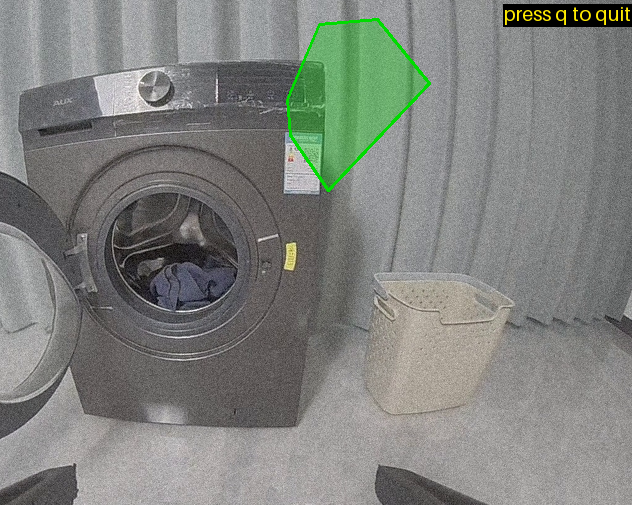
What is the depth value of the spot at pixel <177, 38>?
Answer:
953 millimeters.
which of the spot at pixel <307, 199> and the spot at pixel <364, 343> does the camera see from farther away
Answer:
The spot at pixel <364, 343>.
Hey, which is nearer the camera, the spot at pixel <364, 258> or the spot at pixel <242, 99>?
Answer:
The spot at pixel <242, 99>.
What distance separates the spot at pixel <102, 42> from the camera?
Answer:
837 millimeters.
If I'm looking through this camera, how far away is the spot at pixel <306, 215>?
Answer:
624 millimeters.
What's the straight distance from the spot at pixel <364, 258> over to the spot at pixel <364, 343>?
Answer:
335 millimeters.
